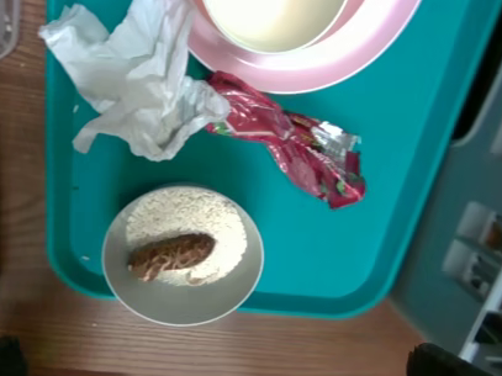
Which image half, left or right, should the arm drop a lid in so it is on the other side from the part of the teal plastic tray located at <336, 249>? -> left
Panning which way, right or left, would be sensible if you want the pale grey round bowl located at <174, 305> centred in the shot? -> left
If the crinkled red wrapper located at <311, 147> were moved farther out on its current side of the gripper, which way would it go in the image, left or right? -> right
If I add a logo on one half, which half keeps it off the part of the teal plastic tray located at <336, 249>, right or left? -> left
